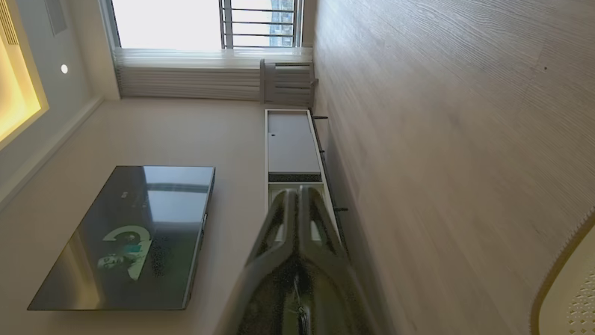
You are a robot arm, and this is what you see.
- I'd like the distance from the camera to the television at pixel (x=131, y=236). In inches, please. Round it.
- 86in.
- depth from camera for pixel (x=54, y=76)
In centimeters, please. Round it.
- 338cm.
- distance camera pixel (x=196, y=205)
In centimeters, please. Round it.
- 242cm.
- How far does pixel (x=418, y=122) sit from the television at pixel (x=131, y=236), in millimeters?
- 1768mm.
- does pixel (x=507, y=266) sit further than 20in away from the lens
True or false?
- True.
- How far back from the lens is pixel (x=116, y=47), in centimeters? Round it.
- 388cm.
